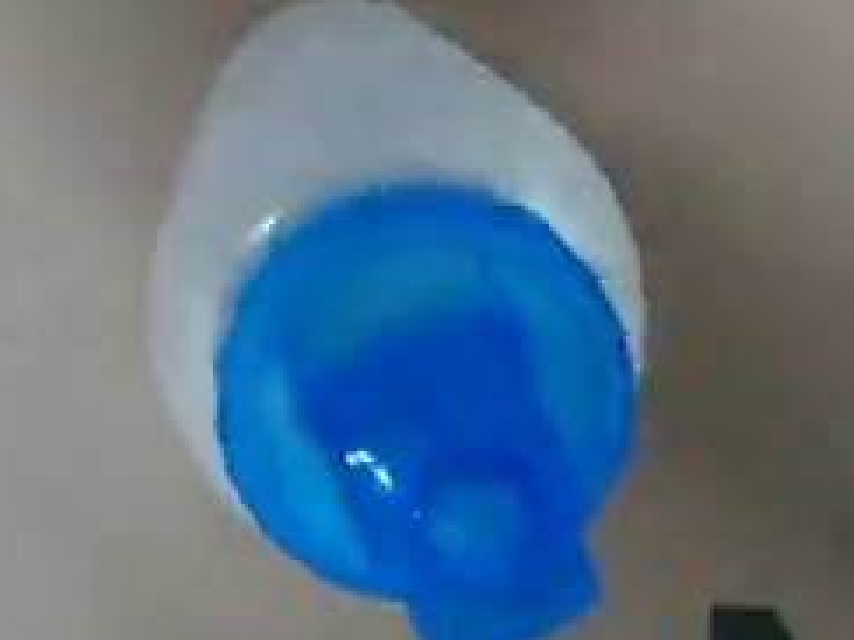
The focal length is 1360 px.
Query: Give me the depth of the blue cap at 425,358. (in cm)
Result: Its depth is about 18.8cm.
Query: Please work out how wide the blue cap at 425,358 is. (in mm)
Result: Something like 59mm.
